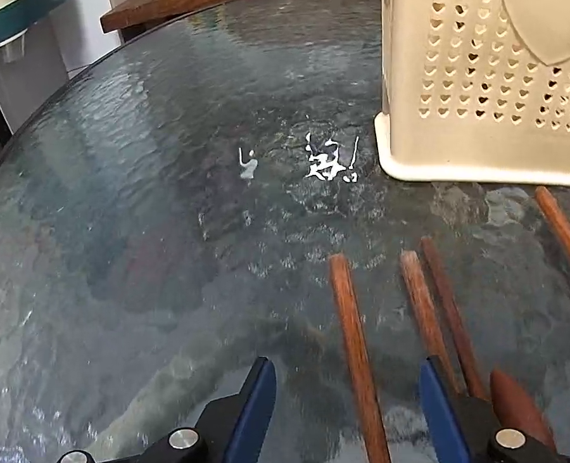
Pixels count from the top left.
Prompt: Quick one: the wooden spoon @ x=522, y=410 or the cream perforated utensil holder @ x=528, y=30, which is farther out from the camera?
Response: cream perforated utensil holder

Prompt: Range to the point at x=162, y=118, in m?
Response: 0.265

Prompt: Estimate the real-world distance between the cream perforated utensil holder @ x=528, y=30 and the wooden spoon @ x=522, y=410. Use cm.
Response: 14.0

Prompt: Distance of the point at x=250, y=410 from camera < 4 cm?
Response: no

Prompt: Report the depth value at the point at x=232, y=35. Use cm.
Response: 37.3

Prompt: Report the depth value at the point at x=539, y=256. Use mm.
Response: 146

